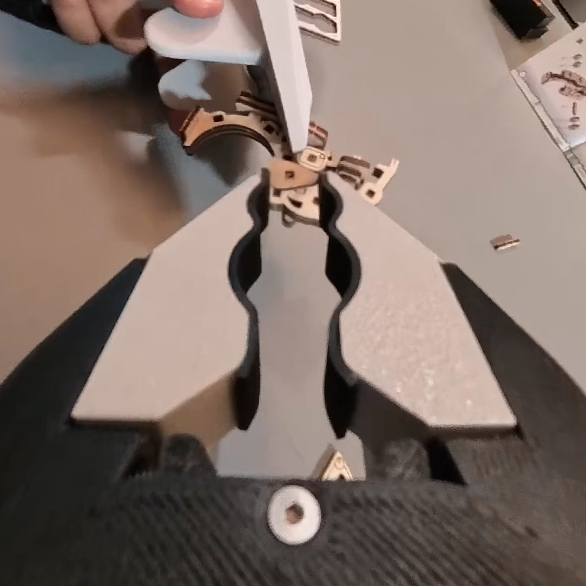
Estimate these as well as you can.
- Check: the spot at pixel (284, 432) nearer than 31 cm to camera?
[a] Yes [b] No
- a
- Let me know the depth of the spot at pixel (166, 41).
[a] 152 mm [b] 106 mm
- a
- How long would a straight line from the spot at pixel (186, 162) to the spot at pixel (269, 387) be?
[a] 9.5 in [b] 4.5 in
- b
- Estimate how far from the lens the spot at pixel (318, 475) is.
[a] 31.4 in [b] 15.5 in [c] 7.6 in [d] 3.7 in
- c
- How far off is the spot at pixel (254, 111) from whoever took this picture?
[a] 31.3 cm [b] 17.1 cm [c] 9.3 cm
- b
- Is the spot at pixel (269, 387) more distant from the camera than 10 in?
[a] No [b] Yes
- a
